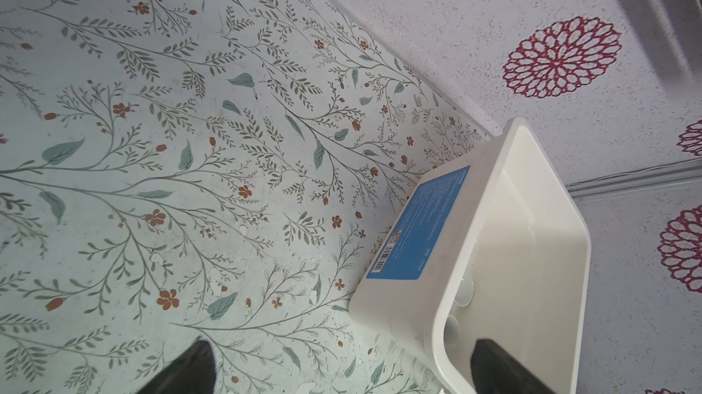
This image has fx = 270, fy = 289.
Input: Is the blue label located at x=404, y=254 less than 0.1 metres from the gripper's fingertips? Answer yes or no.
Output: no
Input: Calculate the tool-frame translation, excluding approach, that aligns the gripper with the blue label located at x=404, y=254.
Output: right by 0.075 metres and down by 0.125 metres
